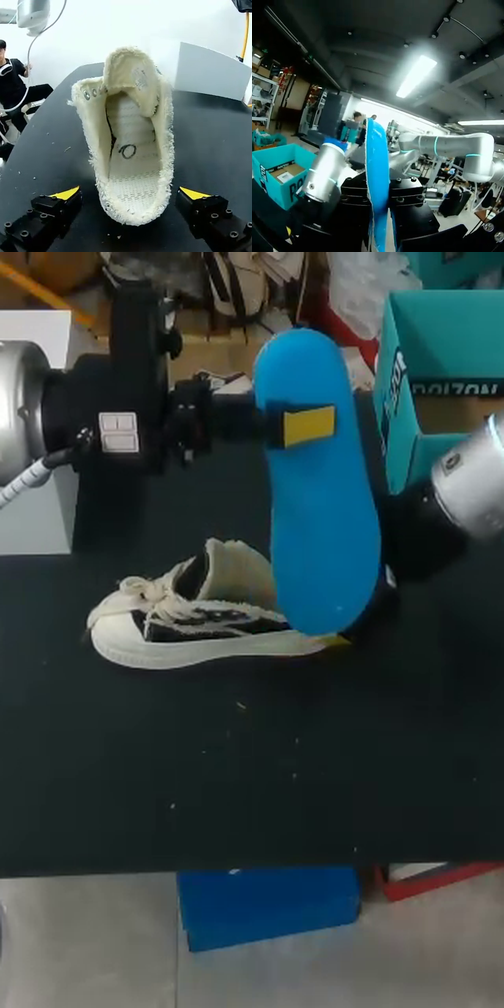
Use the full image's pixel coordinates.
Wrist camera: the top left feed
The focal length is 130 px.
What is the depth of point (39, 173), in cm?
15.9
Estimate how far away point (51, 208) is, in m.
0.060
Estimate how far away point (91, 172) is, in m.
0.163
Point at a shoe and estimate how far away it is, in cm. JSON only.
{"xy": [130, 140], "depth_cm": 18.4}
